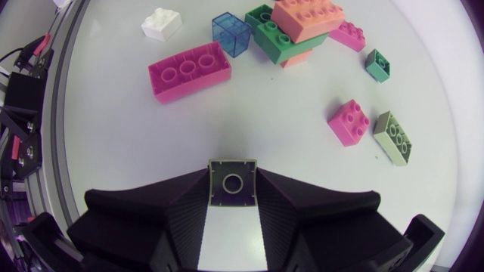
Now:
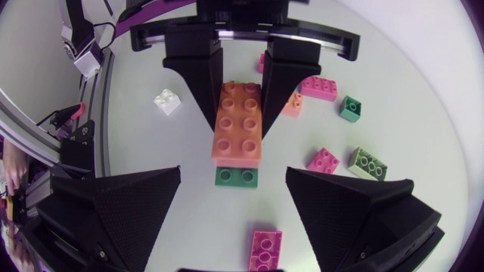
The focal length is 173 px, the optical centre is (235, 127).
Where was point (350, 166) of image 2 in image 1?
[377, 133]
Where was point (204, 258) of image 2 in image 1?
hidden
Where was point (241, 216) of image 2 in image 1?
hidden
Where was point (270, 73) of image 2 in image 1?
moved
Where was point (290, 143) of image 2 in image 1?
[310, 87]
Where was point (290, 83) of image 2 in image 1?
moved
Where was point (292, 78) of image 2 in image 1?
moved
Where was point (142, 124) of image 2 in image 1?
[108, 49]
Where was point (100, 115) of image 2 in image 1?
[64, 45]
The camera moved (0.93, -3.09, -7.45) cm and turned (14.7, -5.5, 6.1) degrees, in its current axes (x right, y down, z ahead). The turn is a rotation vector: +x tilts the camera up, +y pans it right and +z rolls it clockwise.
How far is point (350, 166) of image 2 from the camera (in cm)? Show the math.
In image 1: (377, 133)
Lens distortion: too large to triangulate
Depth by eye ≈ 19.0 cm
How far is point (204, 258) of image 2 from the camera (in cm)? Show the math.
In image 1: hidden, so can't triangulate
Depth by eye ≈ 16.3 cm
